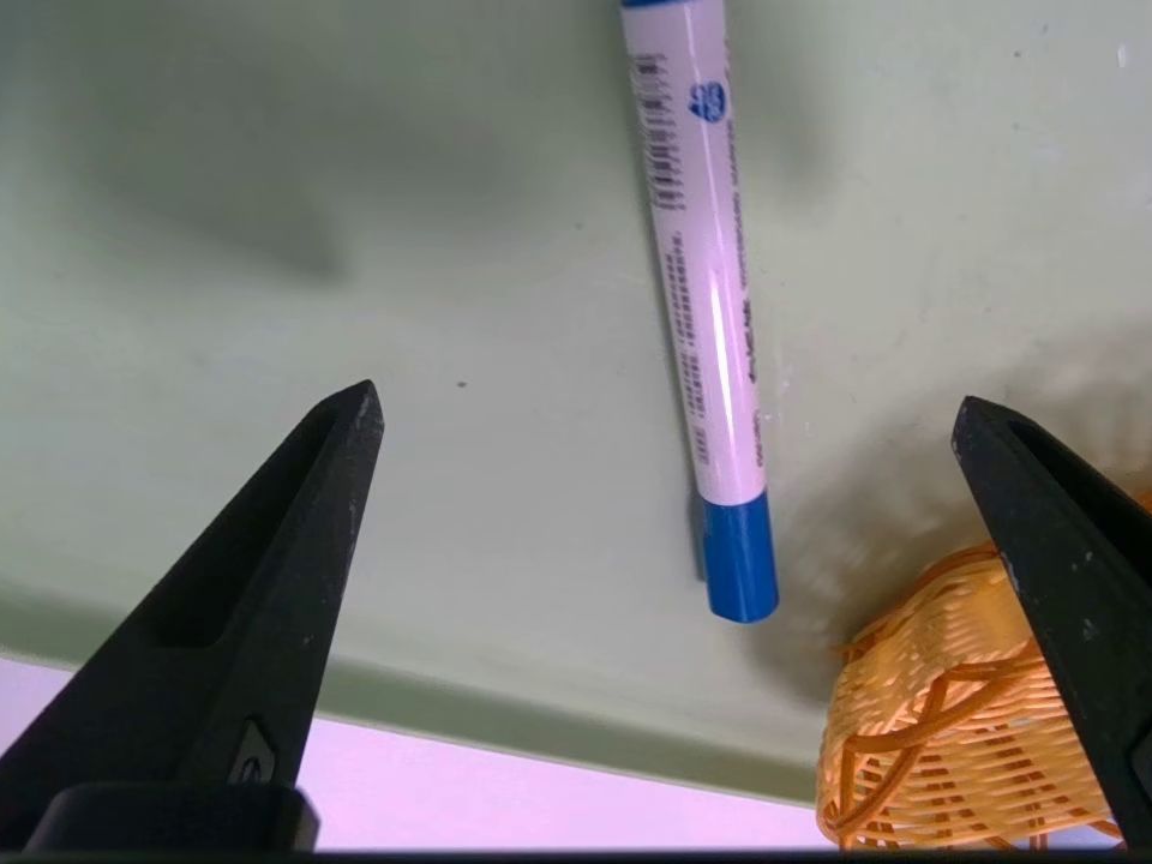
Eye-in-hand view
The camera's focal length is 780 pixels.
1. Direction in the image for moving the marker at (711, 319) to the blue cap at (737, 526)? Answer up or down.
down
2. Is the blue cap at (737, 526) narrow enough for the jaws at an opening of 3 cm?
yes
